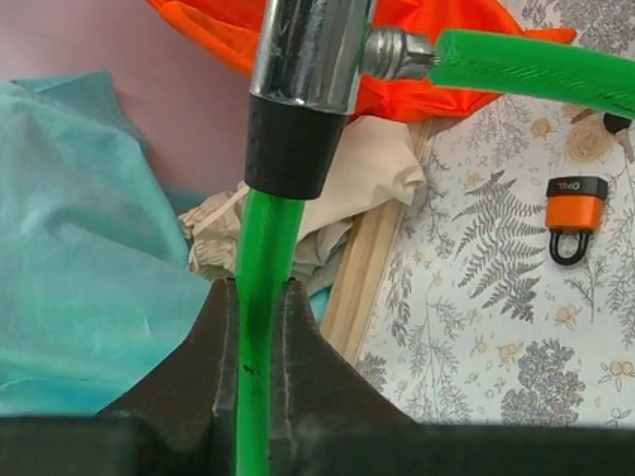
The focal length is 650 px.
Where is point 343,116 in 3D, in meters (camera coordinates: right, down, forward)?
(0.005, -0.025, 0.131)

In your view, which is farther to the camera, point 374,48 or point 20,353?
point 20,353

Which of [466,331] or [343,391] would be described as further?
[466,331]

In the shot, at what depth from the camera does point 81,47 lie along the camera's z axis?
2.707 ft

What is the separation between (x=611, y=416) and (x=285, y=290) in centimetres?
42.1

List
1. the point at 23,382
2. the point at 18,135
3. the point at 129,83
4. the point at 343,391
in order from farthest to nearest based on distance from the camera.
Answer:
1. the point at 129,83
2. the point at 18,135
3. the point at 23,382
4. the point at 343,391

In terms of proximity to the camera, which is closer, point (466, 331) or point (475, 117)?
point (466, 331)

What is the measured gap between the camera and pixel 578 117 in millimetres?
585

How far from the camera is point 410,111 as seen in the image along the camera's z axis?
702mm

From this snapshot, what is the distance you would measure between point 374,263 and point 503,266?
0.152 metres

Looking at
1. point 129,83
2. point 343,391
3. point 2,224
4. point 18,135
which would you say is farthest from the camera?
point 129,83

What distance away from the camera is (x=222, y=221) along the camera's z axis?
748 millimetres

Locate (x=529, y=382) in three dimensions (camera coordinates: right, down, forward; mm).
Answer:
(169, 116, 537)

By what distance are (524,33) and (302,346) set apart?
2.066 feet

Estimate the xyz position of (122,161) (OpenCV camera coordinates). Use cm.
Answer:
(-23.4, -9.2, 75.5)

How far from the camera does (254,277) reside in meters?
0.138

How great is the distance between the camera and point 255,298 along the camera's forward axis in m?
0.134

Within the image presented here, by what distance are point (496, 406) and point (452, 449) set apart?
0.556 meters

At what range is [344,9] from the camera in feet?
0.395

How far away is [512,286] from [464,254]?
0.067m

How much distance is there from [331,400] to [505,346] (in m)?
0.512

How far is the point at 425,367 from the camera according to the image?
2.048 feet

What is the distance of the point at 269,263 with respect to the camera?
0.138m
